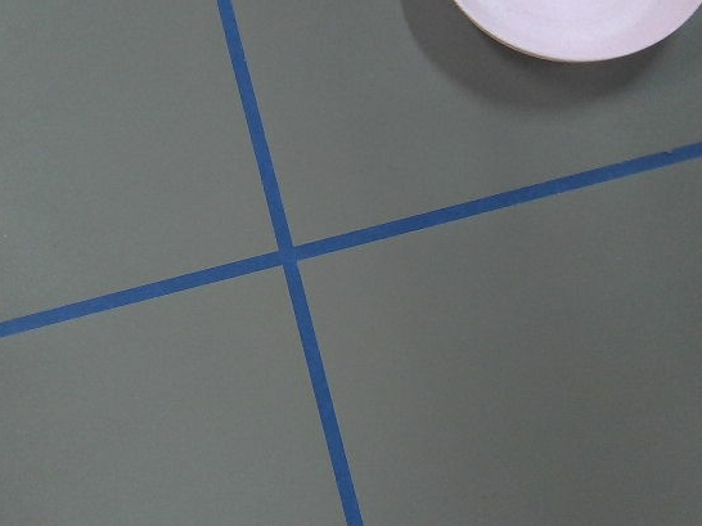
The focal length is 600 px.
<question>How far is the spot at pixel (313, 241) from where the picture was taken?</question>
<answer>Its depth is about 40.4 centimeters.</answer>
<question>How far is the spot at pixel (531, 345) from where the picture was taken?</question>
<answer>Its depth is about 39.7 centimeters.</answer>
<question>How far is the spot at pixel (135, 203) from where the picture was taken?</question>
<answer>Its depth is about 40.6 centimeters.</answer>
